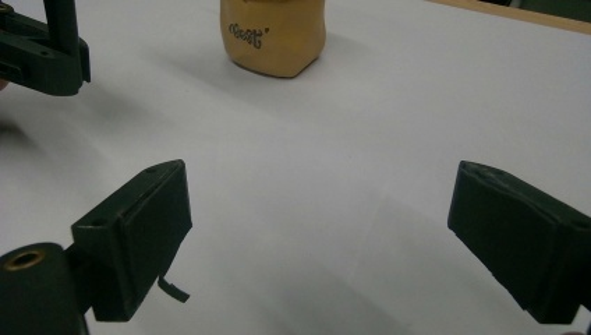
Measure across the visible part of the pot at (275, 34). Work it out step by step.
Actual size ≈ 8.0 cm
Edge pixels: (223, 39), (325, 39)
Size in the image = 325 − 223 = 102 px
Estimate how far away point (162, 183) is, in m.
0.075
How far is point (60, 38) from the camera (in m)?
0.147
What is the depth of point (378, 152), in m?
0.182
